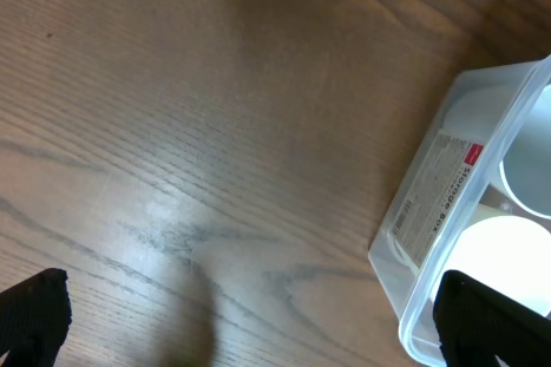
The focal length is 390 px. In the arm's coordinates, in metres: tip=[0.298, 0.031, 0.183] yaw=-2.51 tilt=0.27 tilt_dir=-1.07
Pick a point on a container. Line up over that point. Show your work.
Container: at (452, 170)
Going straight down, the gripper lands at: (236, 151)
Offset right in the picture ~ 0.126 m
Offset up in the picture ~ 0.001 m
Picture right, in the arm's axes = (cos(yaw), sin(yaw)) = (cos(-2.51), sin(-2.51)) = (-0.807, -0.590)
Picture up, in the arm's axes = (-sin(yaw), cos(yaw)) = (0.590, -0.807)
Move = offset right * picture right + offset up * picture up = 0.126 * (-0.807, -0.590) + 0.001 * (0.590, -0.807) = (-0.101, -0.075) m
Goal = tip + move = (0.298, 0.031) + (-0.101, -0.075) = (0.197, -0.044) m
Length of the move = sqrt((-0.101)**2 + (-0.075)**2) = 0.126 m
Lined up already (within 0.02 m)? 0.126 >= 0.02, so no
